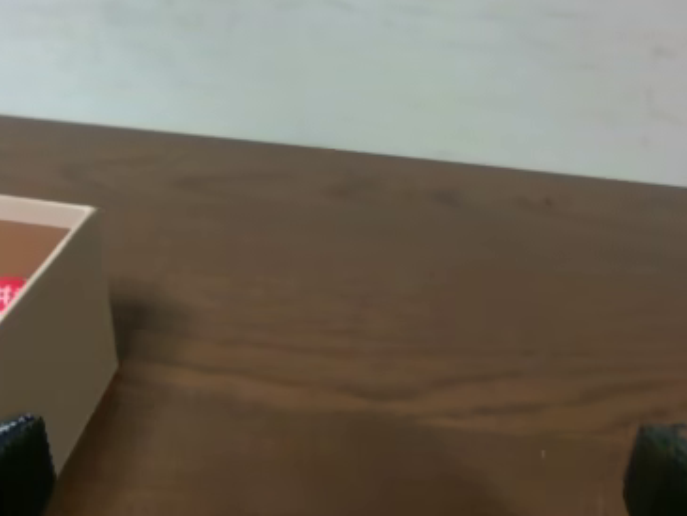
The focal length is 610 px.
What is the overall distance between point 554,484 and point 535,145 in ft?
1.239

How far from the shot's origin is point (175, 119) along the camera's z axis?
1.983ft

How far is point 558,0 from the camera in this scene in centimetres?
52.5

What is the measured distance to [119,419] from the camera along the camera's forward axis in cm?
31.8

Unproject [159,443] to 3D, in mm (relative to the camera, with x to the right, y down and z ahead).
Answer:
(-93, 93, 307)

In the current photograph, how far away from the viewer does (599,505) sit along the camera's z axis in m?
0.297

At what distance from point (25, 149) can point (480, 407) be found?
484 millimetres

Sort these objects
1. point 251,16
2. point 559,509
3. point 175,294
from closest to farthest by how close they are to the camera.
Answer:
point 559,509 < point 175,294 < point 251,16

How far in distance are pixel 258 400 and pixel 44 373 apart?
116 mm

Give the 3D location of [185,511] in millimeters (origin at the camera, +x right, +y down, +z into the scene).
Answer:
(-72, 115, 278)

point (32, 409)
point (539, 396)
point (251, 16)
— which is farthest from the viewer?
point (251, 16)

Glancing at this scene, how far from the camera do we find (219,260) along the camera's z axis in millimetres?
445

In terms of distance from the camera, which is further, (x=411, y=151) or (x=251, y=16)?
(x=411, y=151)

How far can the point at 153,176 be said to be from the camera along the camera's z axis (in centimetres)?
54.9

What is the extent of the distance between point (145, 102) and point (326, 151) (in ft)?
0.610

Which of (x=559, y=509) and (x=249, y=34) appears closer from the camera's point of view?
(x=559, y=509)

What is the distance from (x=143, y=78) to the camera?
0.582 metres

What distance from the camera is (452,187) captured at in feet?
1.881

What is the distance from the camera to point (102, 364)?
323 millimetres

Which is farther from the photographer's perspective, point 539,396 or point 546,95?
point 546,95

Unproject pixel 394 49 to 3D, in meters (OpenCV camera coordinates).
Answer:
(0.046, -0.190, 0.554)

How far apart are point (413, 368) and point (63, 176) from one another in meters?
0.364

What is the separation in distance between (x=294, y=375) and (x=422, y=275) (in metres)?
0.138
